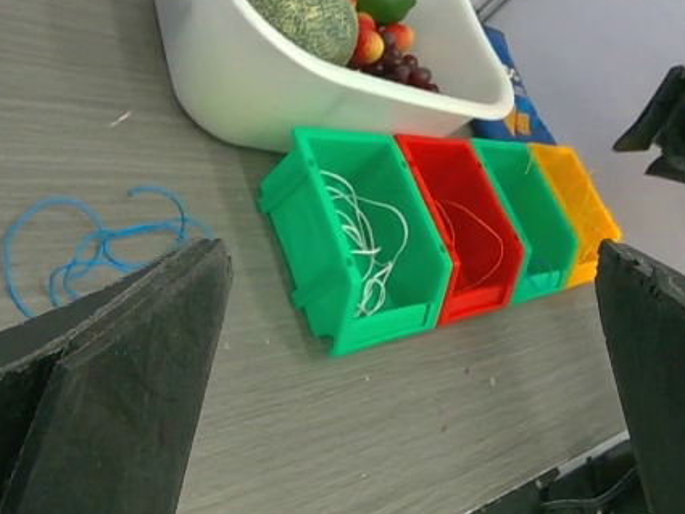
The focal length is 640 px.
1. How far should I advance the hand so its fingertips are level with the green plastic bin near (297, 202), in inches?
9.3 in
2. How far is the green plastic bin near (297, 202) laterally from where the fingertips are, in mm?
left by 100 mm
